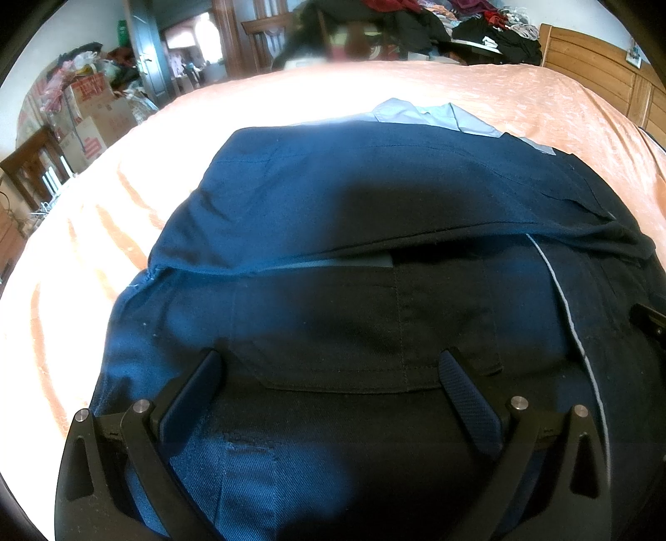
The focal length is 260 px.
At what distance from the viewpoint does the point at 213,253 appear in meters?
0.120

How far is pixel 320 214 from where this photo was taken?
13.0 centimetres

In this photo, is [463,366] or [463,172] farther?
[463,172]

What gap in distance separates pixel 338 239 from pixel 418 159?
0.081 meters

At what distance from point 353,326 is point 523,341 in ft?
0.278

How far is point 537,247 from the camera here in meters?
0.116

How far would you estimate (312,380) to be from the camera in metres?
0.096

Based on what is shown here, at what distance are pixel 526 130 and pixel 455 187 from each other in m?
0.372

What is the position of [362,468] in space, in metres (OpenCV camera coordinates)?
(0.011, 0.069, 0.068)

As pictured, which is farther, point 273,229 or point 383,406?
point 273,229

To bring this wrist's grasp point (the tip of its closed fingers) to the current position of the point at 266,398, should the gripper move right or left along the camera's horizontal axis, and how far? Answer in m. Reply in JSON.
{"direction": "left", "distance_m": 0.026}

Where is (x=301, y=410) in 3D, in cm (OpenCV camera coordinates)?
(-1.2, 5.5, 8.8)

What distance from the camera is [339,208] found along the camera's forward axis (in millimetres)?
130

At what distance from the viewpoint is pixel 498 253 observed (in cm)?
12.1

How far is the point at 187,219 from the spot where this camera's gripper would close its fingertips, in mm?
108

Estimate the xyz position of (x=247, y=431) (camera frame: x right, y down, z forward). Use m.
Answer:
(-0.033, 0.063, 0.080)

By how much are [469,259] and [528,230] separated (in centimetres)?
4.2

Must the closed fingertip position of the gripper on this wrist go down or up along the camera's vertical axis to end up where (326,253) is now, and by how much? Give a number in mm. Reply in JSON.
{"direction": "up", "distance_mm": 42}

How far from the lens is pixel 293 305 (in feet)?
0.366

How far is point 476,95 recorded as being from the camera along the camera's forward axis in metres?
0.414

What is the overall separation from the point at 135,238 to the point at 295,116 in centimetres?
27.6

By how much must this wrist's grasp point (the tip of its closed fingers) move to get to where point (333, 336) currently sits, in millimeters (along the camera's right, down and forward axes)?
(1, -7, -25)

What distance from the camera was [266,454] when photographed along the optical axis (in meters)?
0.074

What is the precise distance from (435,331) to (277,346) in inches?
2.74

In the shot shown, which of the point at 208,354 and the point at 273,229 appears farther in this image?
the point at 273,229
